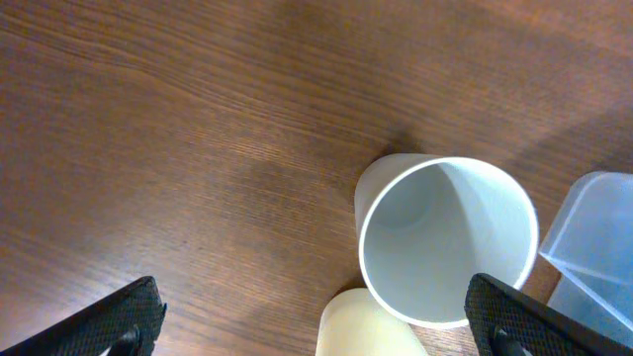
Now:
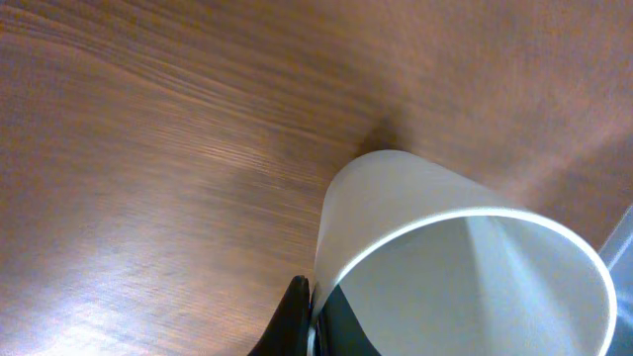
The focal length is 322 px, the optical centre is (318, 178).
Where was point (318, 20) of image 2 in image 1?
[320, 50]
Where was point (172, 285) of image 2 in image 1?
[202, 259]
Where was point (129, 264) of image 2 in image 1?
[168, 241]
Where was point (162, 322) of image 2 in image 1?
[192, 292]
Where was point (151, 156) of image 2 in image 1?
[192, 152]
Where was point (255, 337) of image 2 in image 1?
[268, 306]
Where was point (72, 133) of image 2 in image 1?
[134, 134]
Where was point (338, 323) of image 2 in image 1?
on the gripper
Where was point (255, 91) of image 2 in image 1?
[273, 102]
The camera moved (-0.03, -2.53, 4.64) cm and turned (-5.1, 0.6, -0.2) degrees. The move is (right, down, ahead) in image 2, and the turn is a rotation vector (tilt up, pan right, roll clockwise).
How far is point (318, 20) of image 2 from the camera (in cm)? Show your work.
In image 1: (320, 50)
Lens distortion: small
Corrected for the turn = (320, 50) rotated by (5.1, -0.6, 0.2) degrees = (317, 16)
Parallax in y = 16 - 20 = -4 px, too small to triangulate
Estimated depth ≈ 14.7 cm
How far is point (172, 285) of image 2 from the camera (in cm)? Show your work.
In image 1: (202, 259)
Lens distortion: small
Corrected for the turn = (202, 259) rotated by (5.1, -0.6, 0.2) degrees = (200, 229)
Parallax in y = 229 - 285 = -56 px
Pixels from centre = 229 - 178 = 51 px
Depth = (focal length · move down - pixels from centre · move ahead) / parallax = (322 · (-2.53) - 51 · 4.64) / (-56) = (-814.66 - 236.64) / (-56) = -1051.3 / (-56) = 18.8 cm
